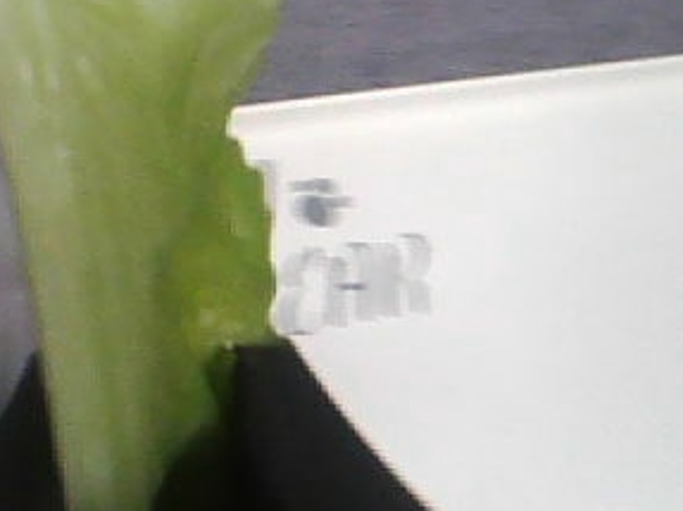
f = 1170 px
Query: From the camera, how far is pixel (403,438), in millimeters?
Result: 418 mm.
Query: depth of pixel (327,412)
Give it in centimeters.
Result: 10.2 cm.
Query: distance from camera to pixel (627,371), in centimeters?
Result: 45.9 cm.
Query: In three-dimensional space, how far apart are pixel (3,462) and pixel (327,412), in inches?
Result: 1.1 in.
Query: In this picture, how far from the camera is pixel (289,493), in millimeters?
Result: 90 mm.
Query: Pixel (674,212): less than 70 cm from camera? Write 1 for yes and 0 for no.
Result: 1
